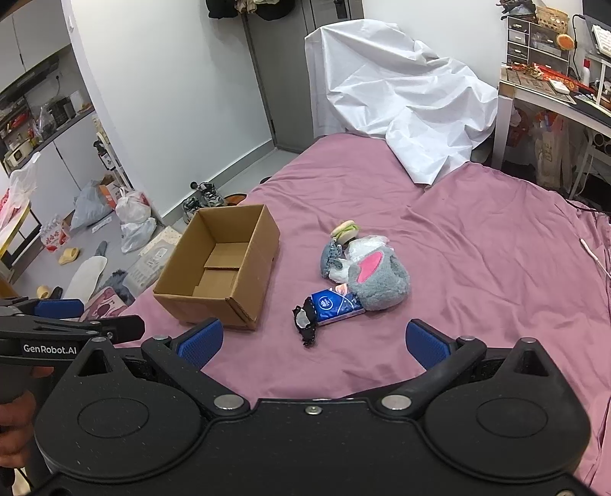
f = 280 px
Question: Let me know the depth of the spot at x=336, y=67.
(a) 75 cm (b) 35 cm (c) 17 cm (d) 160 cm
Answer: (a) 75 cm

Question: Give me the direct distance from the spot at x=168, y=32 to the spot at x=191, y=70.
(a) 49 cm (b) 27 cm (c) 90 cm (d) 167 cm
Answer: (b) 27 cm

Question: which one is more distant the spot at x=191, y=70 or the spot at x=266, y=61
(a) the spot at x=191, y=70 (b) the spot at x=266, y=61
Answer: (b) the spot at x=266, y=61

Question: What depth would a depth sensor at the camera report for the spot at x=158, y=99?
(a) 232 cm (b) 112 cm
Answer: (b) 112 cm

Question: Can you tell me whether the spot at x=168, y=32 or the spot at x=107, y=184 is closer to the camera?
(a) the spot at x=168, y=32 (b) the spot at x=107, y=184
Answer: (a) the spot at x=168, y=32

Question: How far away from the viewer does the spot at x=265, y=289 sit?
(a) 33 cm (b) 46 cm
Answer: (b) 46 cm

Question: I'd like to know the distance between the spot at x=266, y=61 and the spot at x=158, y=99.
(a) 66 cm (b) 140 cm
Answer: (a) 66 cm

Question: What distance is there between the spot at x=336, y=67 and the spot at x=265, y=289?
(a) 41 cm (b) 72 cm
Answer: (b) 72 cm

